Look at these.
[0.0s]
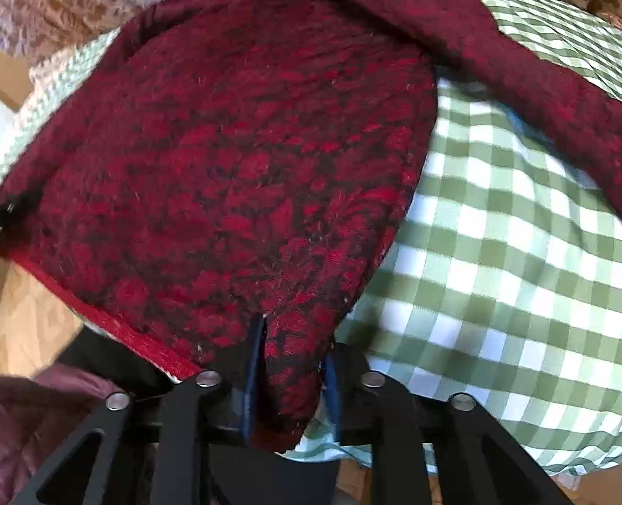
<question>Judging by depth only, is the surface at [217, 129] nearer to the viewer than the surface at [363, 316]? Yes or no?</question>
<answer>No</answer>
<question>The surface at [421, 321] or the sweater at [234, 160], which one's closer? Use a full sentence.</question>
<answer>Comparing the sweater at [234, 160] and the surface at [421, 321], the smaller distance from the camera belongs to the surface at [421, 321].</answer>
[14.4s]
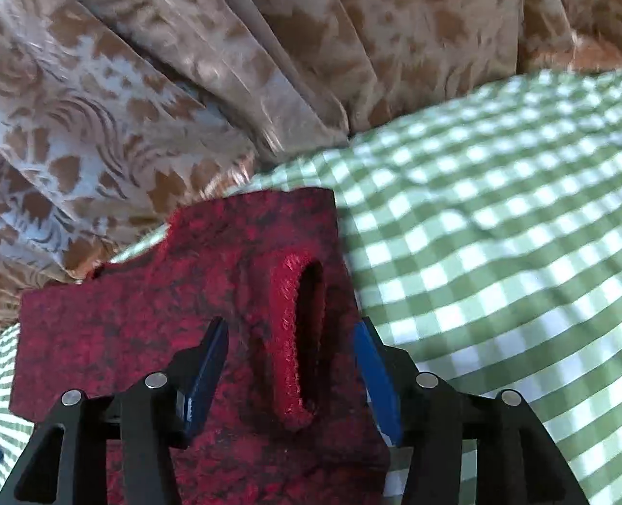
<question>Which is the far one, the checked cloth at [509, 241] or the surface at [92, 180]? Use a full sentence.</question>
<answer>Of the checked cloth at [509, 241] and the surface at [92, 180], the one farther from the camera is the surface at [92, 180].</answer>
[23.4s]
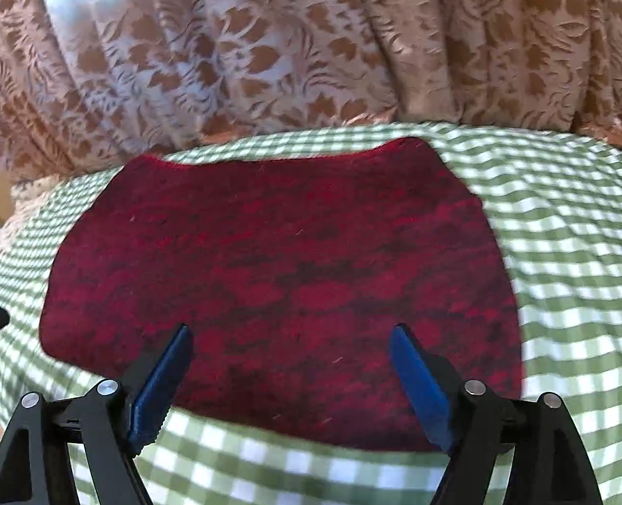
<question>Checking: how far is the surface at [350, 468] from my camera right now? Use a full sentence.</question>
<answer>Seen from the camera, the surface at [350, 468] lies at a depth of 13.9 cm.</answer>
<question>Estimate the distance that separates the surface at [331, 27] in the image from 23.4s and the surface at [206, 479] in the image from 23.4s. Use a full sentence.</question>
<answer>As the crow flies, the surface at [331, 27] in the image from 23.4s to the surface at [206, 479] in the image from 23.4s is 52.3 cm.</answer>
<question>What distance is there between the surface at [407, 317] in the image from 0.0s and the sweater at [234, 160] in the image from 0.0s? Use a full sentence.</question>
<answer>A string stretched from the surface at [407, 317] in the image from 0.0s to the sweater at [234, 160] in the image from 0.0s would measure 12.8 cm.</answer>
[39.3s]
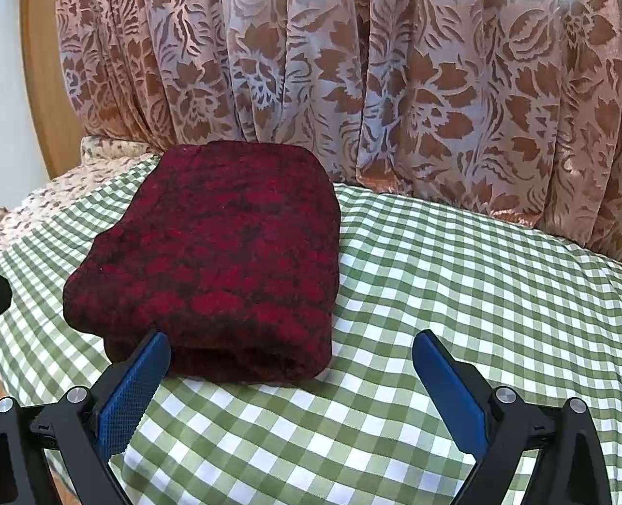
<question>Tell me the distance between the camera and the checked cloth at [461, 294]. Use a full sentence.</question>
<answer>The checked cloth at [461, 294] appears at a camera distance of 30.4 cm.</answer>
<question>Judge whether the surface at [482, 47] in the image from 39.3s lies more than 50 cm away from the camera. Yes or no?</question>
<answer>No</answer>
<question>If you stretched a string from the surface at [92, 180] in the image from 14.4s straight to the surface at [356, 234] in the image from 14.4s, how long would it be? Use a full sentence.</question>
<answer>Measured point to point, the surface at [92, 180] in the image from 14.4s and the surface at [356, 234] in the image from 14.4s are 30.2 cm apart.</answer>
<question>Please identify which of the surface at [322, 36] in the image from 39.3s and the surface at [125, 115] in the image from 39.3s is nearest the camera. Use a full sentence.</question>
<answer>Between the surface at [322, 36] in the image from 39.3s and the surface at [125, 115] in the image from 39.3s, the one that comes first in depth is the surface at [322, 36] in the image from 39.3s.</answer>
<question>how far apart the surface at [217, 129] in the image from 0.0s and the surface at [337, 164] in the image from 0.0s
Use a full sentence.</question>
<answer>The vector from the surface at [217, 129] in the image from 0.0s to the surface at [337, 164] in the image from 0.0s has a length of 8.9 cm.</answer>
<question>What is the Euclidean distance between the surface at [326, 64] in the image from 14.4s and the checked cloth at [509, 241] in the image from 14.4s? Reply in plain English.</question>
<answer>Straight-line distance, the surface at [326, 64] in the image from 14.4s to the checked cloth at [509, 241] in the image from 14.4s: 19.3 cm.</answer>
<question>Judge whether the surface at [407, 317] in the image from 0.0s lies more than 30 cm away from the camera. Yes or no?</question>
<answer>No</answer>
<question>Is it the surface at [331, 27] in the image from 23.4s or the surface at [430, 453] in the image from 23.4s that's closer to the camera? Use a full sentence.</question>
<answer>Between the surface at [331, 27] in the image from 23.4s and the surface at [430, 453] in the image from 23.4s, the lens is nearest to the surface at [430, 453] in the image from 23.4s.</answer>
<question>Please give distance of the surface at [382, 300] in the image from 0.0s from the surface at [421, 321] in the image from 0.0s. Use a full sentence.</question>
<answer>The surface at [382, 300] in the image from 0.0s and the surface at [421, 321] in the image from 0.0s sit about 2.3 cm from each other.</answer>
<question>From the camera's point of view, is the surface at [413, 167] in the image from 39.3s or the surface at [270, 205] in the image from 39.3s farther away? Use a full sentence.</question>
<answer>In terms of distance to the camera, between the surface at [270, 205] in the image from 39.3s and the surface at [413, 167] in the image from 39.3s the larger belongs to the surface at [413, 167] in the image from 39.3s.</answer>
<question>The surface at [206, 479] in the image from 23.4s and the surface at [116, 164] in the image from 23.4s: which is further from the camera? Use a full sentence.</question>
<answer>Of the pair the surface at [206, 479] in the image from 23.4s and the surface at [116, 164] in the image from 23.4s, the one farther out is the surface at [116, 164] in the image from 23.4s.</answer>
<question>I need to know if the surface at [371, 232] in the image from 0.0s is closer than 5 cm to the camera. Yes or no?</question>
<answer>No</answer>
